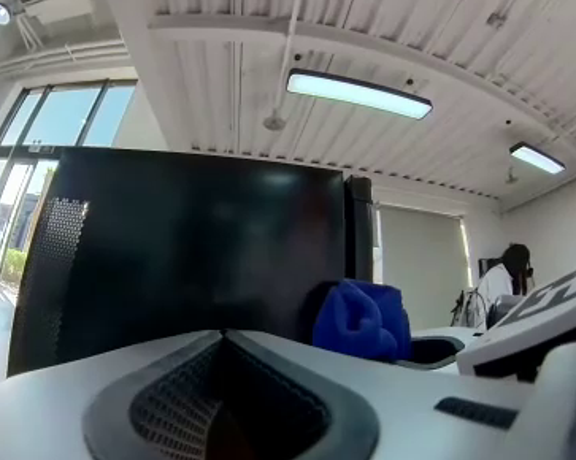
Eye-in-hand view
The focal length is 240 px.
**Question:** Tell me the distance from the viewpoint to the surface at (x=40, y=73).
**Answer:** Maybe 2.83 metres.

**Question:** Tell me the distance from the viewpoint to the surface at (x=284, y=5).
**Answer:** Maybe 1.33 metres.

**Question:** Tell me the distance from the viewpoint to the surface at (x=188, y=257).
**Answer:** Maybe 0.21 metres.

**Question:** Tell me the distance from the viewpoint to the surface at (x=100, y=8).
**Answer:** Maybe 2.52 metres.

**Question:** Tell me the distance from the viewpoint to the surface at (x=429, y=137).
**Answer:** Maybe 2.81 metres.

